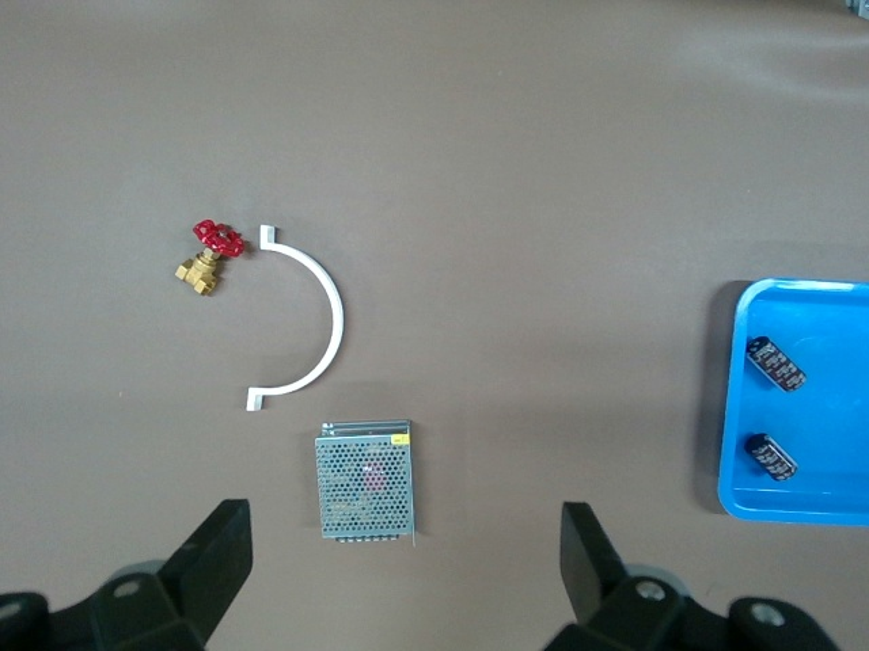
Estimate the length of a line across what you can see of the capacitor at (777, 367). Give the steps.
True span ≈ 6.9 cm
Opposite edges: (750, 341), (798, 387)
Span in the image = √((798 - 750)² + (387 - 341)²) = 66 px
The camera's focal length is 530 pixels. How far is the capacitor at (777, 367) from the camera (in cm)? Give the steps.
Depth = focal length · true span / span in the image = 530 · 6.9 / 66 = 55.4 cm
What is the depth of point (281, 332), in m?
0.577
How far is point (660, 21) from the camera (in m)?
0.554
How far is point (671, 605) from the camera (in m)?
0.100
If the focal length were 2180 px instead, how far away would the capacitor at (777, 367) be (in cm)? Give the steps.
Depth = focal length · true span / span in the image = 2180 · 6.9 / 66 = 227.9 cm
